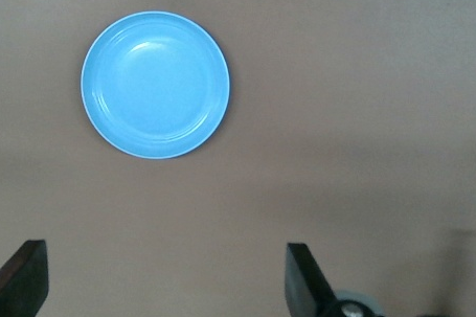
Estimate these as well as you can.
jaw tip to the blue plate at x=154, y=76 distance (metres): 0.41
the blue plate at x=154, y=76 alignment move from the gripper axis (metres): 0.04 to the left, then 0.05 up
